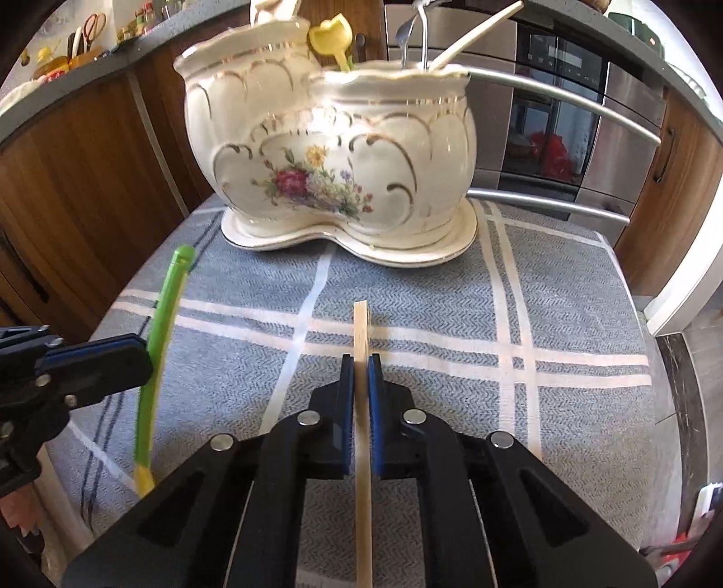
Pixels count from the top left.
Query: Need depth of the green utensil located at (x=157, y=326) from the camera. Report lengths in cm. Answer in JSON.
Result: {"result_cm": 9.2}
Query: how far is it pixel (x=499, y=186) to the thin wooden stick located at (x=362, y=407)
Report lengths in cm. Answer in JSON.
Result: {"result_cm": 49.4}
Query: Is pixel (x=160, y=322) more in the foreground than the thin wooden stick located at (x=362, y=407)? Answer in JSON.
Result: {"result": true}
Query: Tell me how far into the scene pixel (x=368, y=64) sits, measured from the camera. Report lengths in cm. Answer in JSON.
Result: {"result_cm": 12.6}
